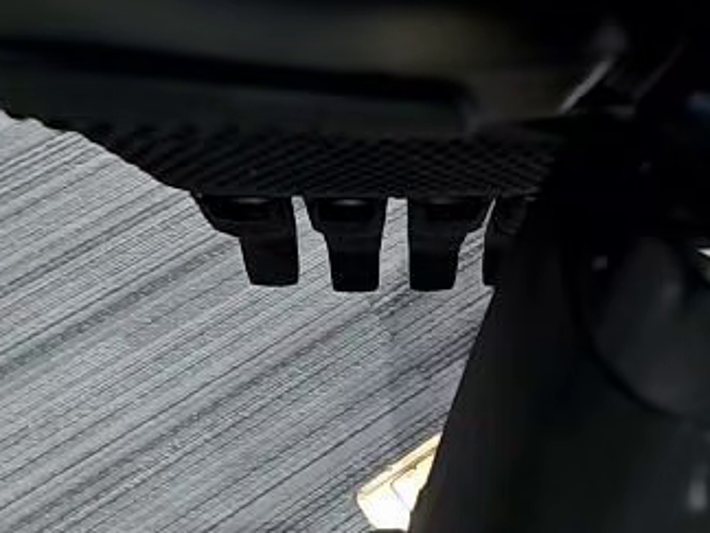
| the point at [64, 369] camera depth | 644 mm. |
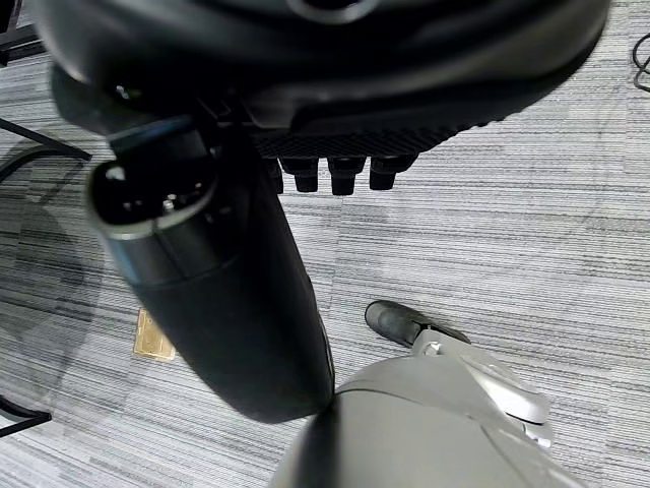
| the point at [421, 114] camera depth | 57 mm. |
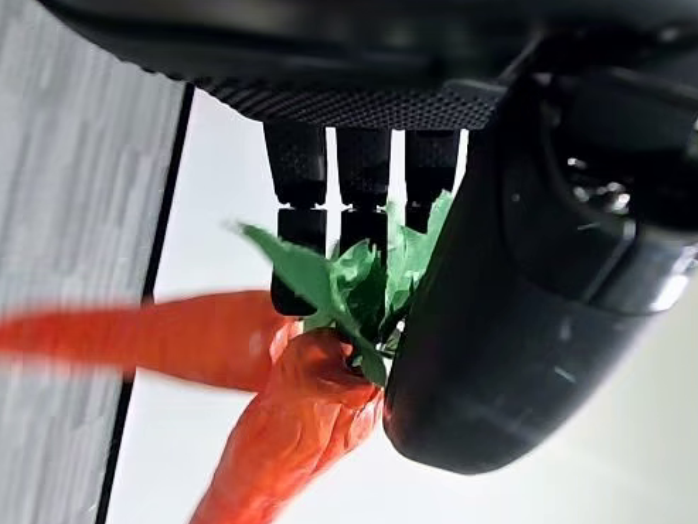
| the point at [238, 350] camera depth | 158 mm. |
